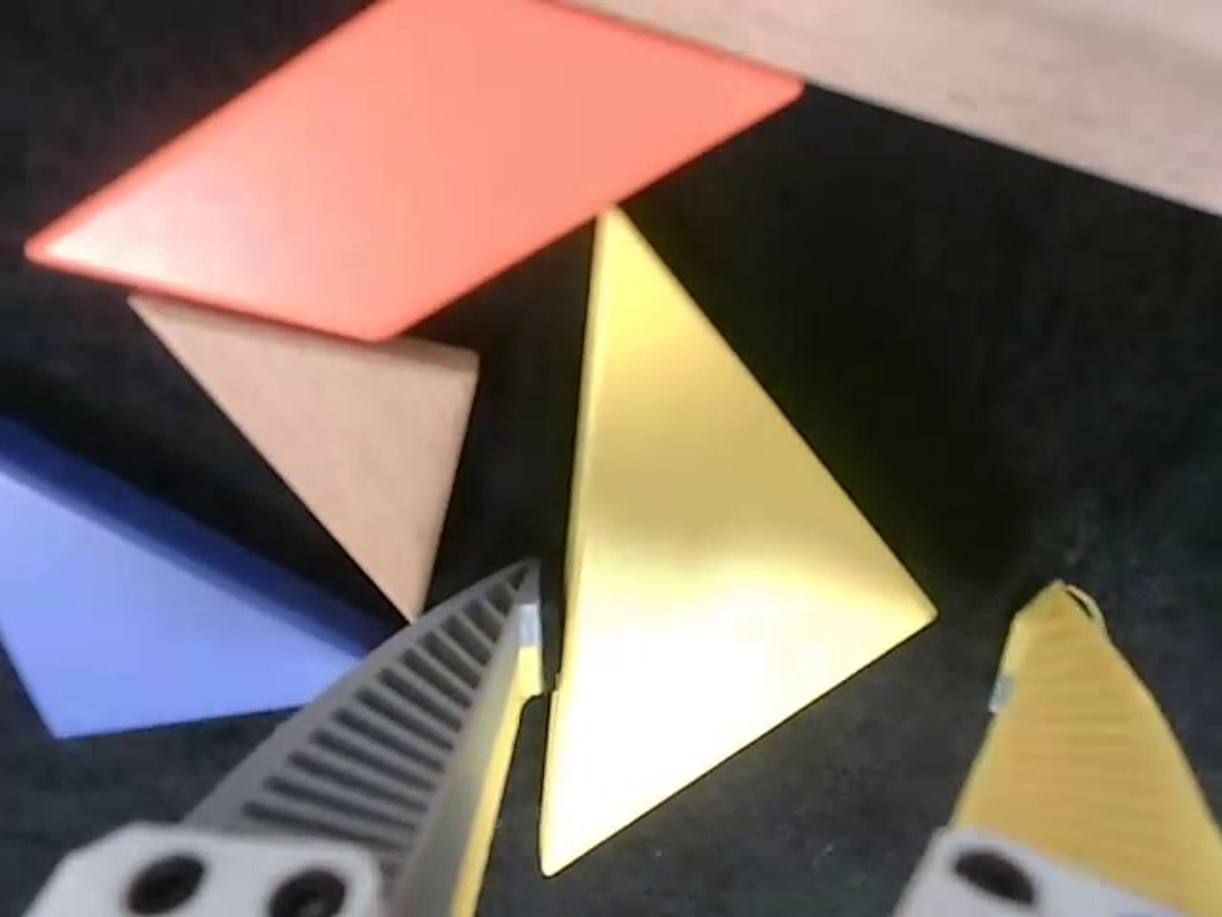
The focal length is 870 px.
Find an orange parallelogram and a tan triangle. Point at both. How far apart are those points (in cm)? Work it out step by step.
Orange parallelogram: pixel (421, 163), depth ≈ 9.0 cm
Tan triangle: pixel (335, 430), depth ≈ 10.3 cm
Gap across the image ≈ 3.0 cm
Depth gap = 10.3 - 9.0 = 1.3 cm
Straight-line distance = sqrt(gap across the image^2 + depth gap^2) = sqrt(3.0^2 + 1.3^2) = 3.3 cm
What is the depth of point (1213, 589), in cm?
12.9
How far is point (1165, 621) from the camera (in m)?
0.131
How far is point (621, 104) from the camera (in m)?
0.089
